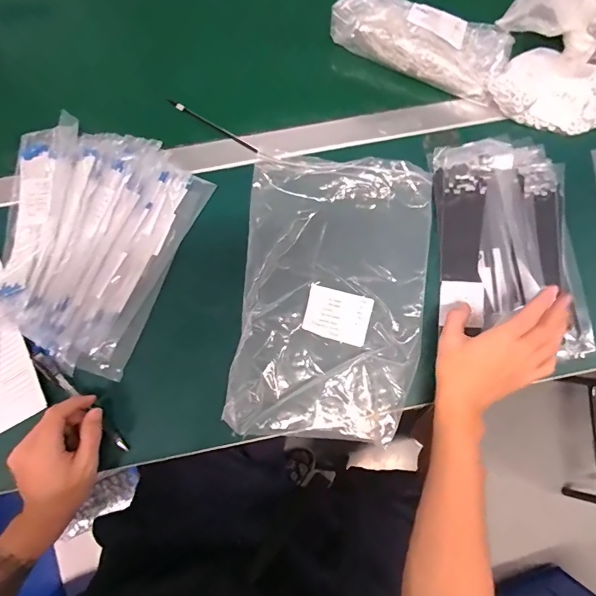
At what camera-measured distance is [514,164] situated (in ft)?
1.575

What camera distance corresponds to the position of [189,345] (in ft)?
1.663

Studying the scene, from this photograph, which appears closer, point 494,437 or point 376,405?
point 376,405

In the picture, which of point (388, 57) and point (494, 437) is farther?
point (494, 437)

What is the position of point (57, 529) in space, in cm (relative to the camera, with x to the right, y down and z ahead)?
(-24.8, 24.1, 43.2)

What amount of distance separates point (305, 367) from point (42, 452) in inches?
11.29

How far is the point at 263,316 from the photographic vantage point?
47.6 cm

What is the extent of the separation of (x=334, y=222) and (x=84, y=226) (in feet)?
1.011

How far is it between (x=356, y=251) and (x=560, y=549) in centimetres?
109.5

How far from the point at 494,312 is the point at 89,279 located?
48.8cm

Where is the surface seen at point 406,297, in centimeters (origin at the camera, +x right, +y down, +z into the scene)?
(13.6, -0.1, 48.2)

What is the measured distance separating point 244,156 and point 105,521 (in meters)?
0.502

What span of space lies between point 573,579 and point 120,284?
1.300 m

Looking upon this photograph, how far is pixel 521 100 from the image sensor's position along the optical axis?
1.601 feet

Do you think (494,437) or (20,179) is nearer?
(20,179)

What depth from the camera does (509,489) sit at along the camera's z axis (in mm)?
1073

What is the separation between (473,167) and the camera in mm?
483

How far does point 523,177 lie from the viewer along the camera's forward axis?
1.559 feet

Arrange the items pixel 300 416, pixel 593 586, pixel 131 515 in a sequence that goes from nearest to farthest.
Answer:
pixel 300 416 → pixel 131 515 → pixel 593 586

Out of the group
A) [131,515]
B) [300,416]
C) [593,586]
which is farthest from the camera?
[593,586]

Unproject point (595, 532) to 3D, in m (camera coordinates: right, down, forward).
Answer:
(0.802, 0.632, 0.996)

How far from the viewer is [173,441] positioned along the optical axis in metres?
0.478

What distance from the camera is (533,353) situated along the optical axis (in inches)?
15.52
